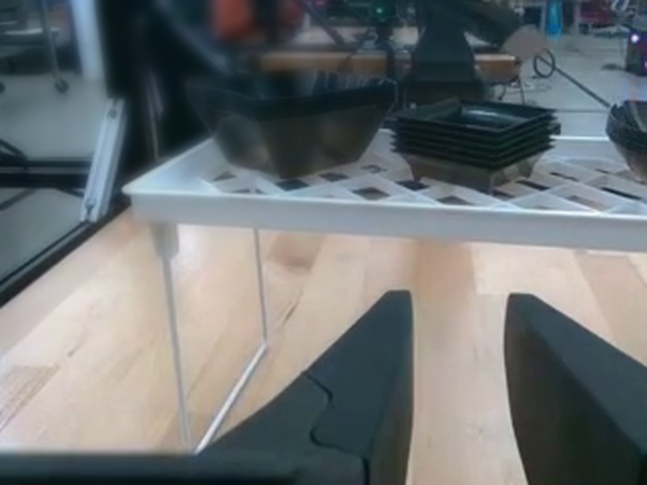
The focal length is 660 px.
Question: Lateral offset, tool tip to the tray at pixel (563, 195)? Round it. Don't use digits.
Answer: Right six centimetres

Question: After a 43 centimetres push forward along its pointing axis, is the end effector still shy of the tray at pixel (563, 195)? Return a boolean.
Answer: False

